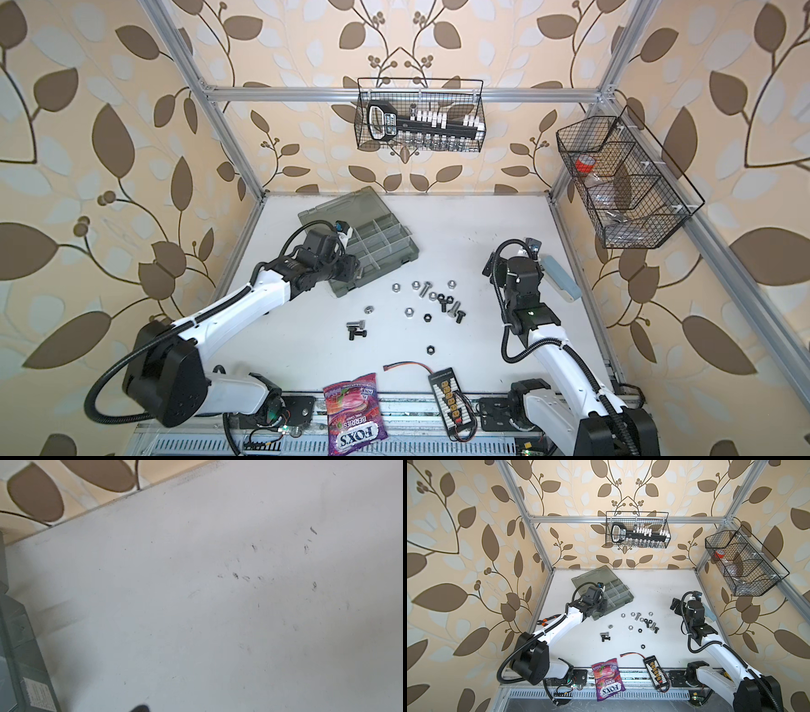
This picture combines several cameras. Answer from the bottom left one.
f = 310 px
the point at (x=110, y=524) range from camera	51.7 cm
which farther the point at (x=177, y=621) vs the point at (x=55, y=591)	the point at (x=55, y=591)
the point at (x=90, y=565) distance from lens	48.4 cm
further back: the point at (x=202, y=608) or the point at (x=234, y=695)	the point at (x=202, y=608)
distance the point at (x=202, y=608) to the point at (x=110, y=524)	23.8 cm
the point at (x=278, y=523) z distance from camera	36.0 cm
